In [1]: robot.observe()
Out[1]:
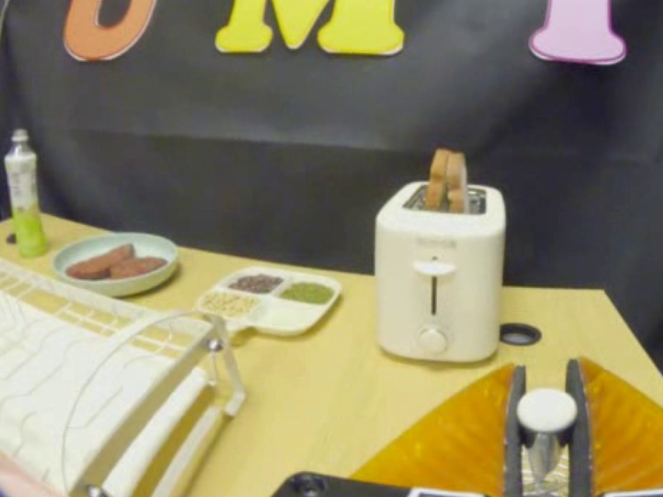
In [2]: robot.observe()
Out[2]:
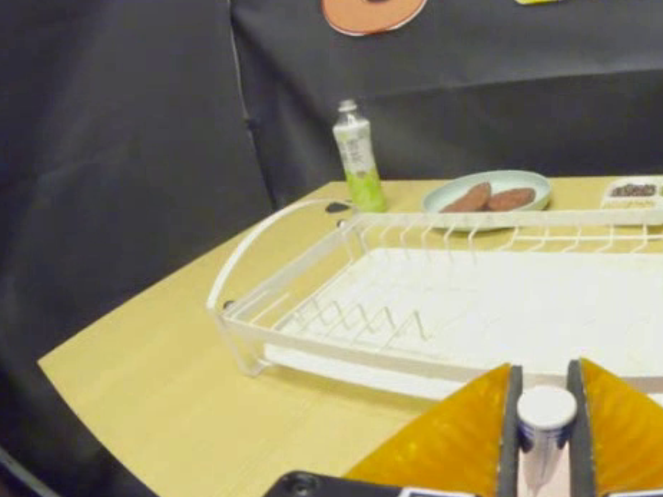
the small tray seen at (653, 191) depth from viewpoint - 54.6 centimeters
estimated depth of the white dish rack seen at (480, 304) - 42.2 centimeters
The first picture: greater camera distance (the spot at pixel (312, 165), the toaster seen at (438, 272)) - the spot at pixel (312, 165)
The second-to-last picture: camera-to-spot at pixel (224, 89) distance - 77.8 centimeters
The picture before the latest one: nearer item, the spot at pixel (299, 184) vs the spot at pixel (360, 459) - the spot at pixel (360, 459)
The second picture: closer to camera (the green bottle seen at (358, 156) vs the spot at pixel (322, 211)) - the green bottle seen at (358, 156)
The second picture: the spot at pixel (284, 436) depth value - 33.4 centimeters
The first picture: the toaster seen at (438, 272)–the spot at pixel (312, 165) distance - 44.1 centimeters
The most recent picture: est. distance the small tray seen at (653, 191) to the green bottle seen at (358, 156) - 46.3 centimeters
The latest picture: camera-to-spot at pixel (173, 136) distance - 102.7 centimeters
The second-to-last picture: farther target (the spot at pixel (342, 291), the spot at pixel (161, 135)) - the spot at pixel (161, 135)
